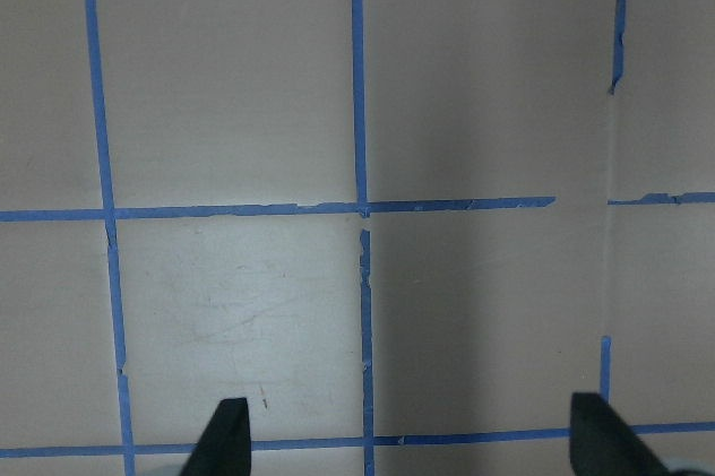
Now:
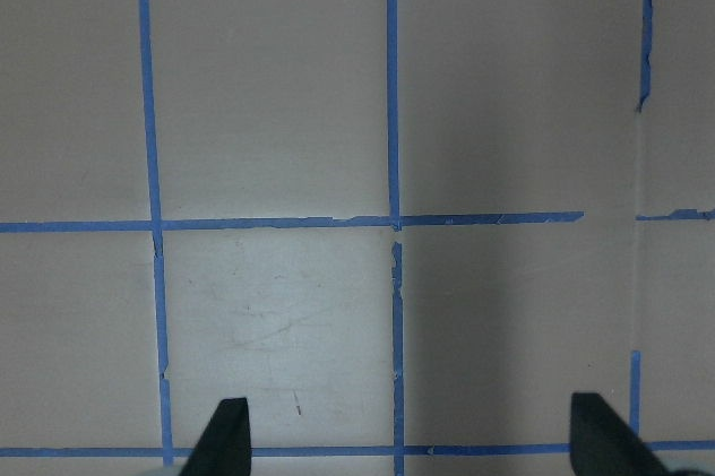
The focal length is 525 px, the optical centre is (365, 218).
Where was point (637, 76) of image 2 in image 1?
[610, 56]
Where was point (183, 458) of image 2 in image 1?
[149, 456]
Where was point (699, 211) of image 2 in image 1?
[670, 196]
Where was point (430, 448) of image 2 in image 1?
[400, 438]
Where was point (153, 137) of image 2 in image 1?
[103, 120]
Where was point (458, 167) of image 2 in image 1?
[427, 151]
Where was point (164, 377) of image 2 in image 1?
[122, 372]
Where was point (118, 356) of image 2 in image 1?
[72, 352]
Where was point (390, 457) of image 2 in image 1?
[360, 448]
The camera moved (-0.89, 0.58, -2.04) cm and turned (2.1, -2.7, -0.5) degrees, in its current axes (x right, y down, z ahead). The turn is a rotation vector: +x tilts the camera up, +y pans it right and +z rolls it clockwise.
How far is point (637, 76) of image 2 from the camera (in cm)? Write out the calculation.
Match in image 1: (610, 56)
Lens distortion: small
Corrected for the turn = (610, 56) rotated by (-2.1, 2.7, 0.5) degrees = (639, 76)
Disparity in x = 639 - 637 = 2 px, too small to triangulate
Estimated depth ≈ 50.5 cm
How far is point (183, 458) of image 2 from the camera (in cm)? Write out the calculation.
Match in image 1: (149, 456)
Lens distortion: small
Corrected for the turn = (149, 456) rotated by (-2.1, 2.7, 0.5) degrees = (172, 473)
Disparity in y = 473 - 458 = 15 px
Pixels from centre = 473 - 218 = 255 px
Depth = (focal length * move down - pixels from centre * move ahead) / disparity = (525 * 0.58 - 255 * (-2.04)) / 15 = (304.5 - (-520.2)) / 15 = 824.7 / 15 = 55.0 cm
